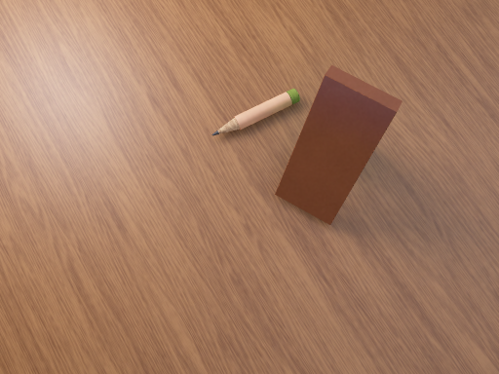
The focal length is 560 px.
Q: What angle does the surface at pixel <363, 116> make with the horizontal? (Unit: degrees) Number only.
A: 65
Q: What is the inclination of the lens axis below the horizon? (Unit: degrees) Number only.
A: 74
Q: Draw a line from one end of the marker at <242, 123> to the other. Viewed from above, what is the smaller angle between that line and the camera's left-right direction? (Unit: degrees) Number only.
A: 28
